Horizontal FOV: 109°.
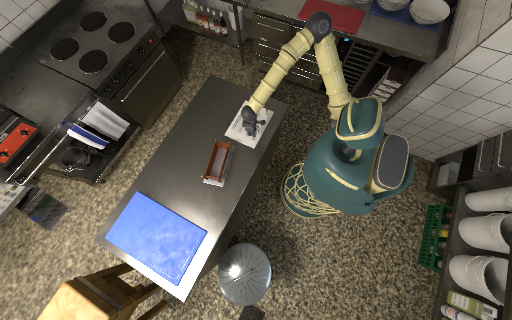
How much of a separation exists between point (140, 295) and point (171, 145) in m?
1.003

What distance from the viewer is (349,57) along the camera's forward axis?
1745mm

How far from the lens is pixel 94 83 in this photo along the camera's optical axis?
1.539 m

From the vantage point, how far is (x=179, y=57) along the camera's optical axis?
107.76 inches

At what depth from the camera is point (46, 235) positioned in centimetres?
202.3

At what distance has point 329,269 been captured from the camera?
1783 millimetres

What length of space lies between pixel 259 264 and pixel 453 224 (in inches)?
62.96

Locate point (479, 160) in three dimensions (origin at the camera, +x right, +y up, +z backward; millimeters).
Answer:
(1737, -4, -1431)

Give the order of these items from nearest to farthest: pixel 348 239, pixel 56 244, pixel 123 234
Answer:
pixel 123 234 < pixel 348 239 < pixel 56 244

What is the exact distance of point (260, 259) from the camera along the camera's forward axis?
4.508 feet

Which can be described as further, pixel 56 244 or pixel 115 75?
pixel 56 244

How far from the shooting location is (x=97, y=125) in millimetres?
1614

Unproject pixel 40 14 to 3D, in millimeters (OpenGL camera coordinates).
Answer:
(-1982, 1338, -1694)

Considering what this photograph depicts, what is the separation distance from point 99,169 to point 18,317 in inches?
61.29

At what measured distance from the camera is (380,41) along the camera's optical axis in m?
1.509

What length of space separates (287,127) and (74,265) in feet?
9.022

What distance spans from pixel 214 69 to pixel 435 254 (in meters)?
3.209

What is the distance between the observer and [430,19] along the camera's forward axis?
148.7 centimetres

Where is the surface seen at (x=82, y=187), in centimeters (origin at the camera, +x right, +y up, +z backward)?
(-205.0, -32.5, -217.6)

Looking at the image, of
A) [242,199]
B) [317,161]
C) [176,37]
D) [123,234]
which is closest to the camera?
[317,161]

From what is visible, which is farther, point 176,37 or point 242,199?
point 176,37

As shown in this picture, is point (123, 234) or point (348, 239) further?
point (348, 239)

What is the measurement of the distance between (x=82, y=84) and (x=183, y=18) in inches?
65.17
